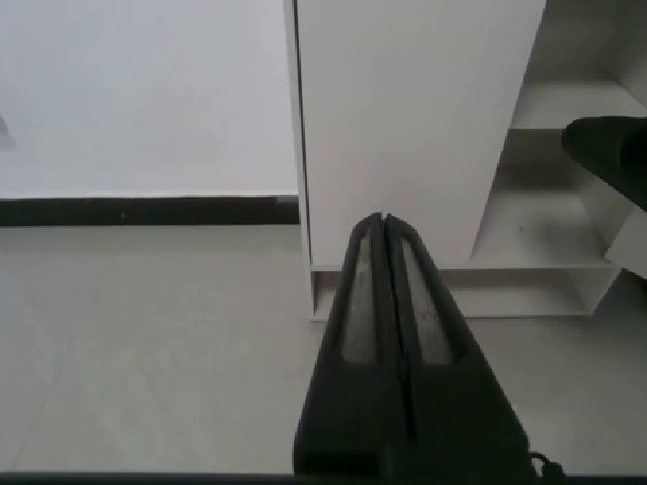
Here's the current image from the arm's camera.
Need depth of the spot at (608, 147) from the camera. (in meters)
0.421 meters
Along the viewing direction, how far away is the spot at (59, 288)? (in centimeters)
90.7 centimeters
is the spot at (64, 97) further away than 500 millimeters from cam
yes
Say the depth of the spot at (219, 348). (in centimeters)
81.0 centimeters
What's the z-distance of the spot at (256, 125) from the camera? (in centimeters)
87.7 centimeters
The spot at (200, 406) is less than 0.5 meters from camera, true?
no
